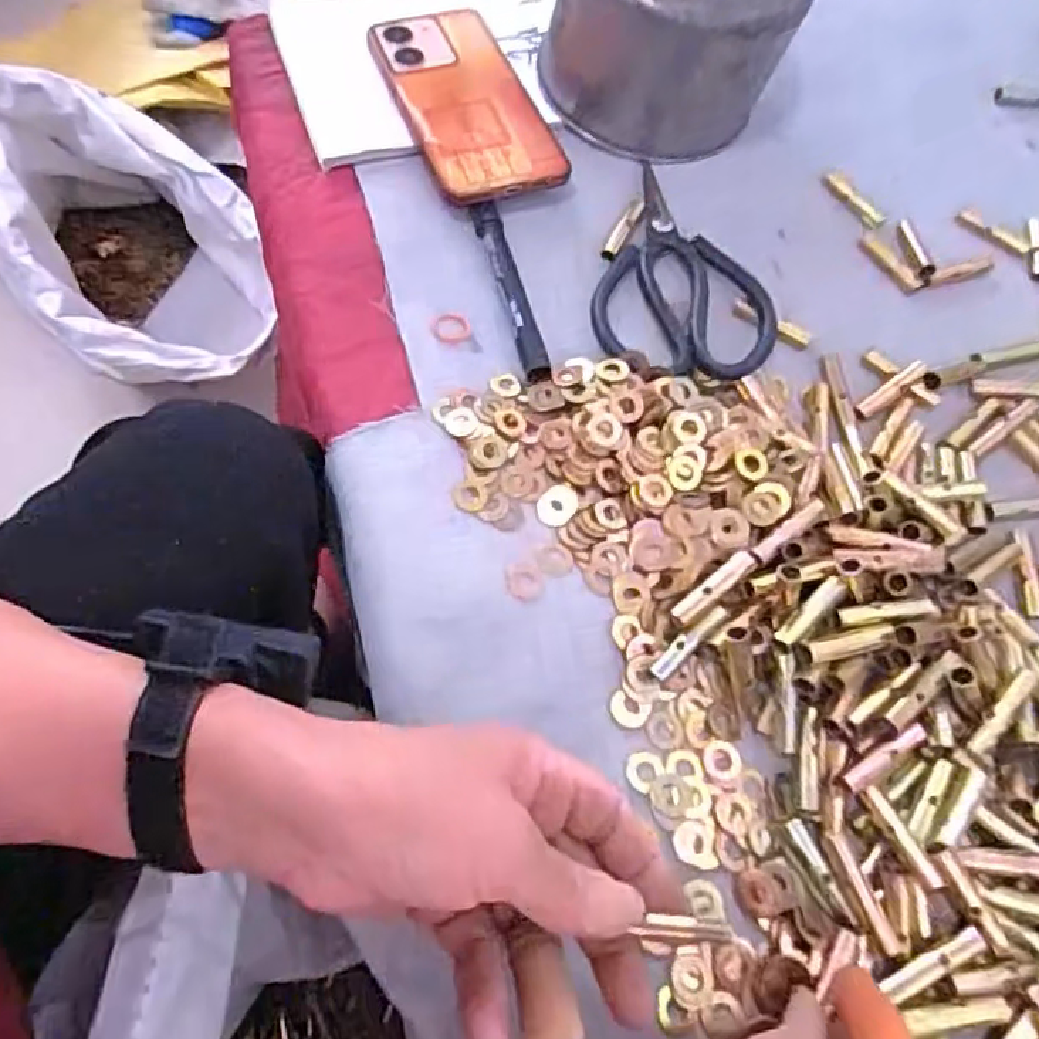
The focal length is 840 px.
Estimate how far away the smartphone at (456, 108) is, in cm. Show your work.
Edge pixels: (418, 17), (514, 195)
True span across the line of sight ≈ 12.3 cm
Apparent span = √((514 − 418)² + (195 − 17)²) = 202 px
Depth = focal length × true span ÷ apparent span = 840 × 12.3 ÷ 202 = 51.1 cm
